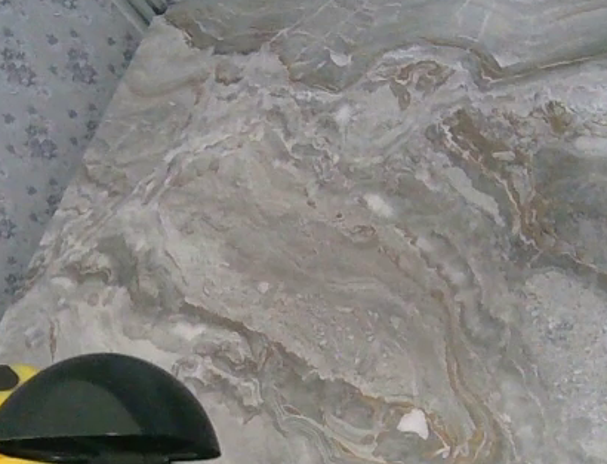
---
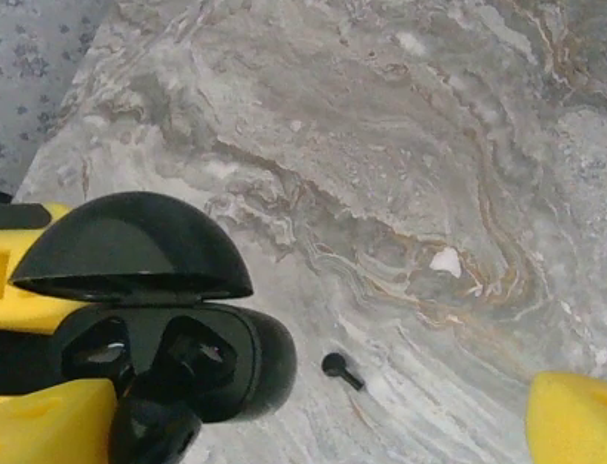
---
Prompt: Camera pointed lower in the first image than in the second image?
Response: no

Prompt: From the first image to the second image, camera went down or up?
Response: down

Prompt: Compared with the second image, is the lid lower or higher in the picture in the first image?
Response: lower

